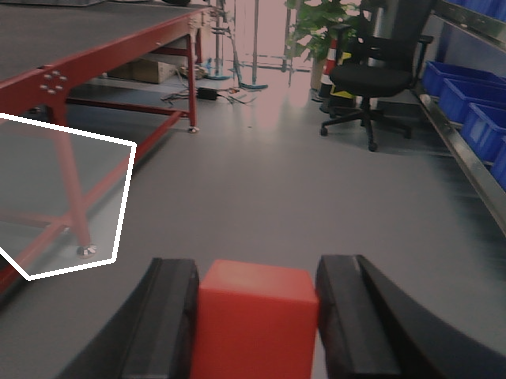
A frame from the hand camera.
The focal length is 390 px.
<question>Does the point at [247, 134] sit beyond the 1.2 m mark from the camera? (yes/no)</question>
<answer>Yes.</answer>
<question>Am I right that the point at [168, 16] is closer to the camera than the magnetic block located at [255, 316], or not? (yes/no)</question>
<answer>No.</answer>
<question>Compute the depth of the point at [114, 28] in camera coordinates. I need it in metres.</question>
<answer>1.83 m.</answer>
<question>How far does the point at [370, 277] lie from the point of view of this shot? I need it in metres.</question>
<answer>0.10 m.</answer>
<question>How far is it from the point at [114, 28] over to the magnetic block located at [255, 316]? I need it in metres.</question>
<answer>1.98 m.</answer>
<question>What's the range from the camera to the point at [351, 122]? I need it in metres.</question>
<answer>2.96 m.</answer>
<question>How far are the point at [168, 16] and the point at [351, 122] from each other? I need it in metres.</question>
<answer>1.52 m.</answer>
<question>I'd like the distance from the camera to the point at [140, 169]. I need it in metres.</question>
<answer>2.23 m.</answer>
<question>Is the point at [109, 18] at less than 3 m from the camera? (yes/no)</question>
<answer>Yes.</answer>
